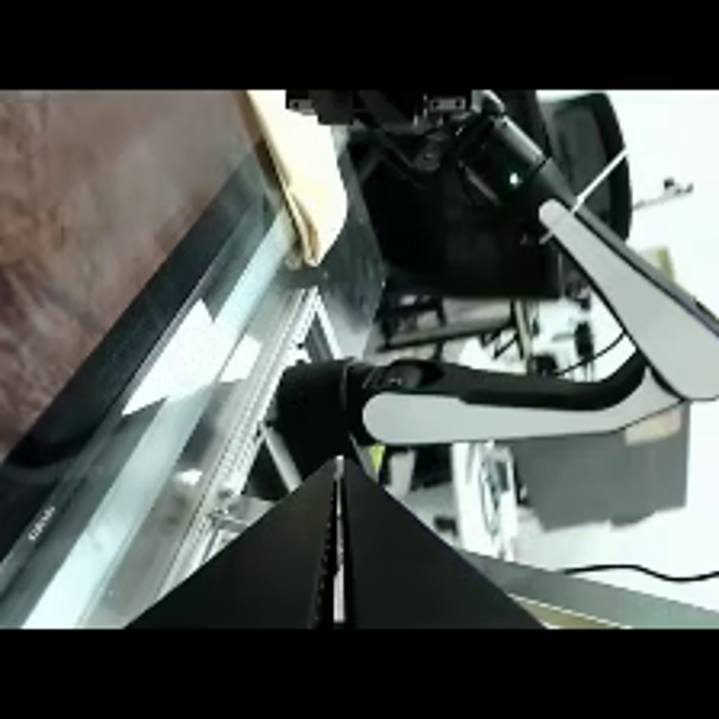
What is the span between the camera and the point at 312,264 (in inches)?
37.55

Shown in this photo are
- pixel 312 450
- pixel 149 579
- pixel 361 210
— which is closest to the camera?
pixel 149 579

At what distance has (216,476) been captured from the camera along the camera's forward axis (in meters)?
0.658

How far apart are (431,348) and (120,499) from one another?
2635 mm

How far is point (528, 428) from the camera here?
693 mm

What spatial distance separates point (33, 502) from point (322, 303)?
1.795 feet

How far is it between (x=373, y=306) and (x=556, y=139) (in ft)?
2.345

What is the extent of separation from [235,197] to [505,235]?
3.155 feet

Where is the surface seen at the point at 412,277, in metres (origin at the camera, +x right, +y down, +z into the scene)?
(0.174, -0.212, 1.736)

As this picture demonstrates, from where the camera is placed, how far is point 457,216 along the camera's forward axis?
1.649 m

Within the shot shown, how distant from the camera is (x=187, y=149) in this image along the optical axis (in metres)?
0.710

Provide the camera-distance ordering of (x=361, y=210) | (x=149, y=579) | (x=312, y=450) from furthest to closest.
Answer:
(x=361, y=210) → (x=312, y=450) → (x=149, y=579)

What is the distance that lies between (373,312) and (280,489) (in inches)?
19.11

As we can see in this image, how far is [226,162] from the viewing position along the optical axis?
779mm

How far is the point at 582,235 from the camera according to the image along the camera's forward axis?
59.0 cm

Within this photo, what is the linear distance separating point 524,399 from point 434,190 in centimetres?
104.4

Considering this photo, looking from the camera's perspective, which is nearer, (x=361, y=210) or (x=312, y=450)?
(x=312, y=450)

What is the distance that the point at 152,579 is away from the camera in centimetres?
55.9

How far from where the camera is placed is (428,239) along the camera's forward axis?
168.9 centimetres

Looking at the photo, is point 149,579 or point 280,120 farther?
point 280,120

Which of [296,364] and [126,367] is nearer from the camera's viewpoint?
[126,367]

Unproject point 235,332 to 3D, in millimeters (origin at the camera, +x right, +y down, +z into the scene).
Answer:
(-95, -38, 738)

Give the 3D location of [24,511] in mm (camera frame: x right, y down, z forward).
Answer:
(-188, 85, 467)
